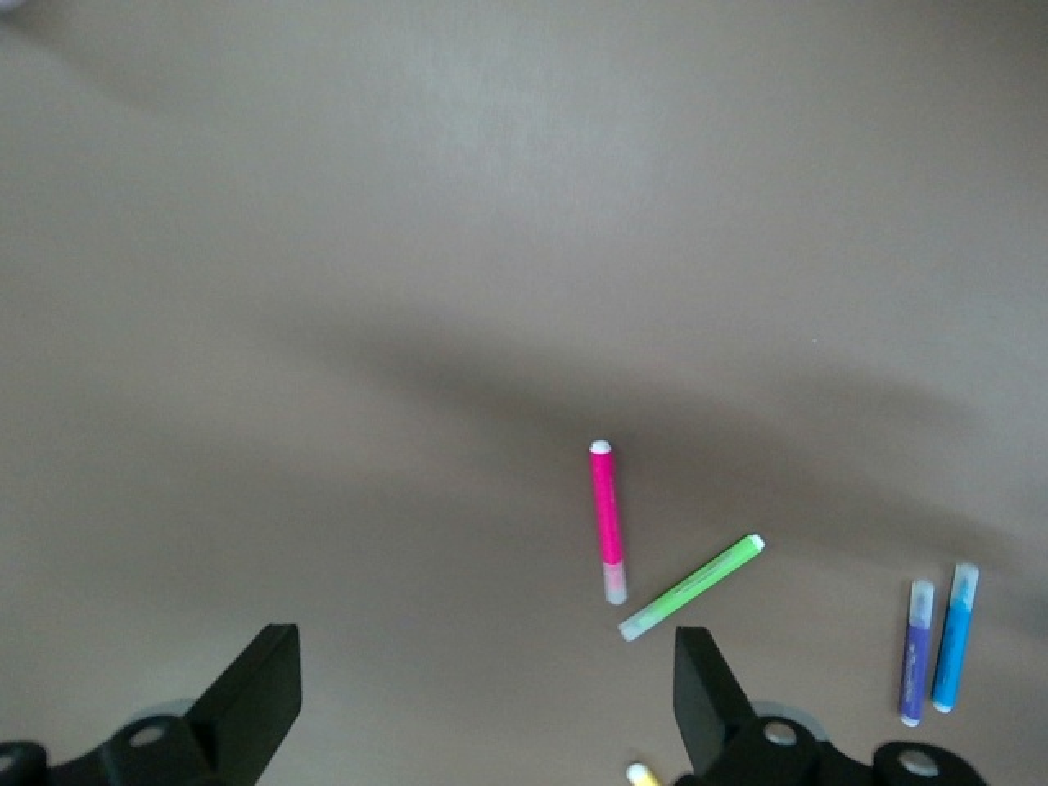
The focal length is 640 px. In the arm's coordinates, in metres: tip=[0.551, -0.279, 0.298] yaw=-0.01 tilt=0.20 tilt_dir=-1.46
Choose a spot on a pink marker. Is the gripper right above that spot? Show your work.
Pink marker: at (601, 462)
Spot straight below the gripper: (503, 366)
Error right in the image ~ 0.070 m
Error up in the image ~ -0.070 m
Image right, in the arm's axes = (cos(yaw), sin(yaw)) = (cos(-0.01), sin(-0.01)) = (1.000, -0.010)
Image up, in the arm's axes = (-sin(yaw), cos(yaw)) = (0.010, 1.000)
Move = error right * image right + error up * image up = 0.070 * (1.000, -0.010) + (-0.070) * (0.010, 1.000) = (0.069, -0.071) m
Goal = tip + move = (0.551, -0.279) + (0.069, -0.071) = (0.620, -0.350) m
Length of the move = sqrt(0.069**2 + (-0.071)**2) = 0.099 m
Lined up (within 0.02 m)? 0.099 >= 0.02, so no
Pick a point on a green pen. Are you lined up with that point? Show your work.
Green pen: at (729, 560)
Spot straight below the gripper: (503, 366)
Error right in the image ~ 0.170 m
Error up in the image ~ -0.156 m
Image right, in the arm's axes = (cos(yaw), sin(yaw)) = (cos(-0.01), sin(-0.01)) = (1.000, -0.010)
Image up, in the arm's axes = (-sin(yaw), cos(yaw)) = (0.010, 1.000)
Move = error right * image right + error up * image up = 0.170 * (1.000, -0.010) + (-0.156) * (0.010, 1.000) = (0.168, -0.158) m
Goal = tip + move = (0.551, -0.279) + (0.168, -0.158) = (0.719, -0.437) m
Length of the move = sqrt(0.168**2 + (-0.158)**2) = 0.231 m
Lined up (within 0.02 m)? 0.231 >= 0.02, so no
